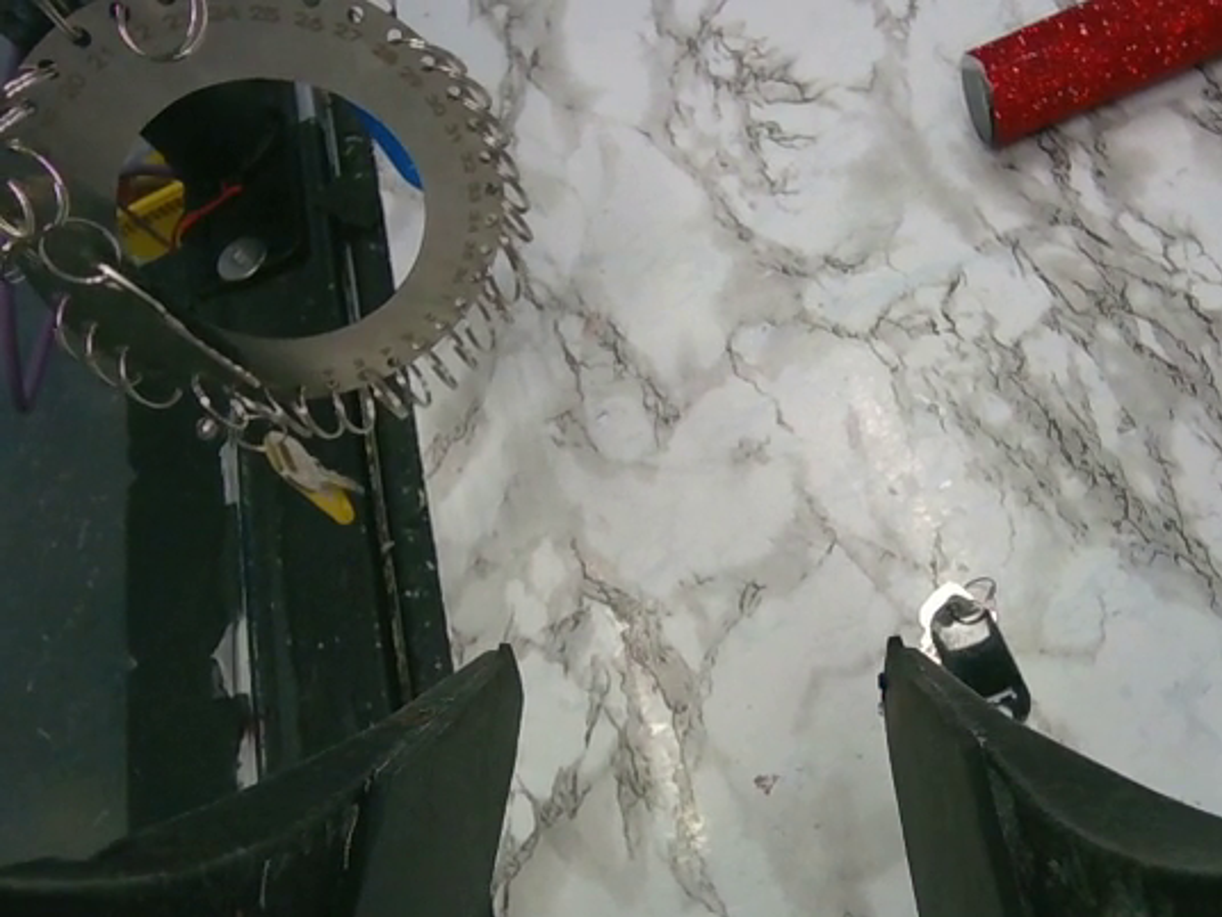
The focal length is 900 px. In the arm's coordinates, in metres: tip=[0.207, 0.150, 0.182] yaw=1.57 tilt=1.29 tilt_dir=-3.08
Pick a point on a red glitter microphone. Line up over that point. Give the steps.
Red glitter microphone: pixel (1097, 51)
Spot straight below the gripper: (833, 808)
Gap right in the picture ~ 0.128 m
Gap up in the picture ~ 0.280 m
Picture right, in the arm's axes = (cos(yaw), sin(yaw)) = (cos(1.57), sin(1.57)) = (0.001, 1.000)
Picture up, in the arm's axes = (-sin(yaw), cos(yaw)) = (-1.000, 0.001)
Move = gap right * picture right + gap up * picture up = 0.128 * (0.001, 1.000) + 0.280 * (-1.000, 0.001) = (-0.280, 0.128) m
New position = tip + move = (0.207, 0.150) + (-0.280, 0.128) = (-0.073, 0.278) m
Distance to move = sqrt((-0.280)**2 + 0.128**2) = 0.308 m
Already lined up (within 0.02 m)? 0.308 >= 0.02, so no
